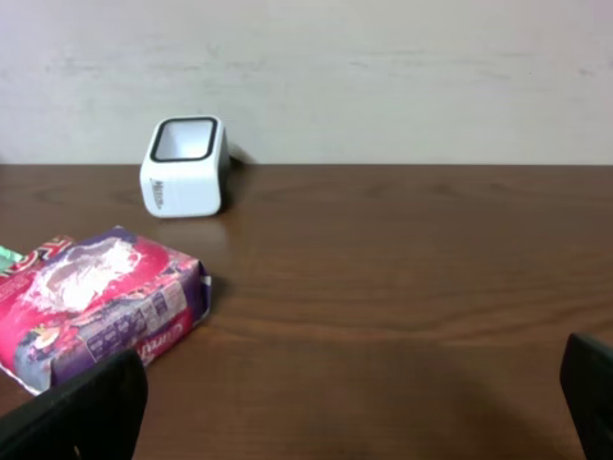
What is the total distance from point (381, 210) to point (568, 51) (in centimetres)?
31.4

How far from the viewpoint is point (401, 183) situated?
0.55 meters

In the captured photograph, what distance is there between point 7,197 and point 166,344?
40.8cm

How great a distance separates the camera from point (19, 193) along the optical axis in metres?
0.58

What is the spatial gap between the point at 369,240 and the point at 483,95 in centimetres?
27.2

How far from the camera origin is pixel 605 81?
0.50m

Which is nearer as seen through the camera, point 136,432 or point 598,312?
point 136,432

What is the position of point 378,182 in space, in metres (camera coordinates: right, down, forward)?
(0.099, -0.065, 0.554)

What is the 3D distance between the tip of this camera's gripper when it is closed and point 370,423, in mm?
190

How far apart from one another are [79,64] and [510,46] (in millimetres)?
574

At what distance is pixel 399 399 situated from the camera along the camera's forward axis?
0.27 metres

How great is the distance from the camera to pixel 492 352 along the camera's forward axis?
0.30 m

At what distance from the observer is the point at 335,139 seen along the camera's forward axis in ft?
1.94

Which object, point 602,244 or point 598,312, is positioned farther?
point 602,244

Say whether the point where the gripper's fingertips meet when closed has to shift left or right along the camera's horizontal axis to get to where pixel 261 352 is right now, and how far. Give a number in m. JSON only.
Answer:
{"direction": "left", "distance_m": 0.042}

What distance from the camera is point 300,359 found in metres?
0.31

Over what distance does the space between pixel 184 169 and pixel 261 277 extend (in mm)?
162

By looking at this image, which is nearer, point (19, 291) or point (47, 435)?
point (47, 435)

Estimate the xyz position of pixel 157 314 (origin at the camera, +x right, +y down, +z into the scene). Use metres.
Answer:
(-0.104, 0.060, 0.303)

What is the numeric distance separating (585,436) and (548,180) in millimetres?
533

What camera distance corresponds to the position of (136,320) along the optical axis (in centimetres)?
28.9

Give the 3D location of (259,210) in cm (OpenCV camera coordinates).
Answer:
(-5.5, -2.4, 50.7)

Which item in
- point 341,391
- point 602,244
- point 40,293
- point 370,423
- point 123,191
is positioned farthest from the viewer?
point 123,191

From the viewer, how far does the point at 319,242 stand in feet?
1.44

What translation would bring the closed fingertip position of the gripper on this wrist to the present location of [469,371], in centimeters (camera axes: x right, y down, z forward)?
(10.8, 6.6, 19.2)

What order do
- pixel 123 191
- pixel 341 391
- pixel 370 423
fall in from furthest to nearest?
1. pixel 123 191
2. pixel 341 391
3. pixel 370 423

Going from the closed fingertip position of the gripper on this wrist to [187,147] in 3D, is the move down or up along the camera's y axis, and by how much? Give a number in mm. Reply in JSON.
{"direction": "up", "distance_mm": 132}
